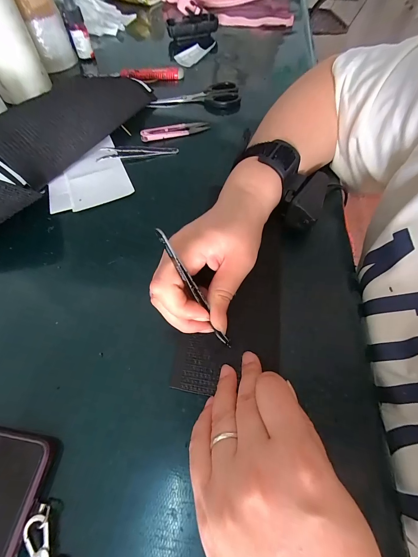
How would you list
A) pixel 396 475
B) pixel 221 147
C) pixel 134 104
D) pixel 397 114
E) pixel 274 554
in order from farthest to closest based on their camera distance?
pixel 134 104
pixel 221 147
pixel 397 114
pixel 396 475
pixel 274 554

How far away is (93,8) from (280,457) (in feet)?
2.995

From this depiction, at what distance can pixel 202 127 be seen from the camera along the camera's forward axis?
38.0 centimetres

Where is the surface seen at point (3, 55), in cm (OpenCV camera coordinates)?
(-31.4, -33.8, 36.6)

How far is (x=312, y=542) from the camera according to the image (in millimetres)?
97

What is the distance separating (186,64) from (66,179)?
36.9cm

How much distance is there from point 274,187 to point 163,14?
75.4 cm

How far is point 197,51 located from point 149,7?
0.316 meters

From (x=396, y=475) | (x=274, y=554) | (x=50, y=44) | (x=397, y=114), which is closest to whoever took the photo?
(x=274, y=554)

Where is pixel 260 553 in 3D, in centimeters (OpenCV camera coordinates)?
(2.0, 11.0, 9.9)

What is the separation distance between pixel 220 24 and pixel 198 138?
0.421 m

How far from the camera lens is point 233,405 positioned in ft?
0.525

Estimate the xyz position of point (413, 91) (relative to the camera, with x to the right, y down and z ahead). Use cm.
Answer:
(16.4, -15.1, 21.4)

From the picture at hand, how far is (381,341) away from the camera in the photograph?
22.1cm

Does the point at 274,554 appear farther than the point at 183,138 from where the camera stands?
No

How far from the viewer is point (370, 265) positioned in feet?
0.802

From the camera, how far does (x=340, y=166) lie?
313 millimetres

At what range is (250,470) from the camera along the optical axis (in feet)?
0.376

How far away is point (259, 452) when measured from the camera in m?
0.119

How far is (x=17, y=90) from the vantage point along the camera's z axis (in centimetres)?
39.9

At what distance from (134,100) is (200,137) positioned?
134 millimetres

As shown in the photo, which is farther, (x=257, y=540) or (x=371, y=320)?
(x=371, y=320)

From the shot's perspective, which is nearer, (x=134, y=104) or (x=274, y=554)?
(x=274, y=554)
